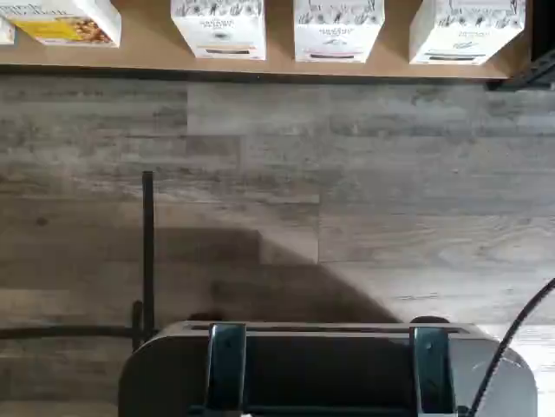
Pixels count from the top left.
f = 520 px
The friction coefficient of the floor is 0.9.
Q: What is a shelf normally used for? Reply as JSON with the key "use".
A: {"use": "storing or displaying items"}
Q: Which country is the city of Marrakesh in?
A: Marrakesh is in Morocco.
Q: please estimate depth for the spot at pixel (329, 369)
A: Close to 56.3 cm.
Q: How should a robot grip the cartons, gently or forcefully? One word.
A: Gently
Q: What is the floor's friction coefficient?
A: The floor's friction coefficient is 0.9.
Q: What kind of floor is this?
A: Grey wood-look planks
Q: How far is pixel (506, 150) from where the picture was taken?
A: Somewhere near 95.4 cm.
